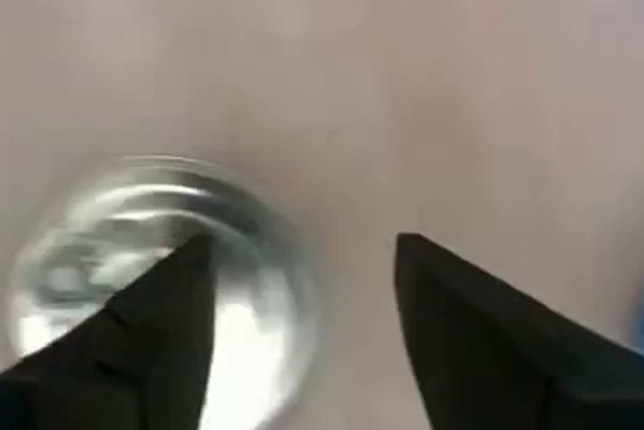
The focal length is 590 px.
Prompt: What planar nudge makes the fingers point straight at the can located at 244,340?
(A) 0.4 inches left, then 2.8 inches down (B) 0.4 inches left, then 2.8 inches up
Response: (A)

Prompt: Would the can located at 244,340 remain out ahead of the end effector after it moves 1.3 inches forward?
(A) Yes (B) No
Response: (A)

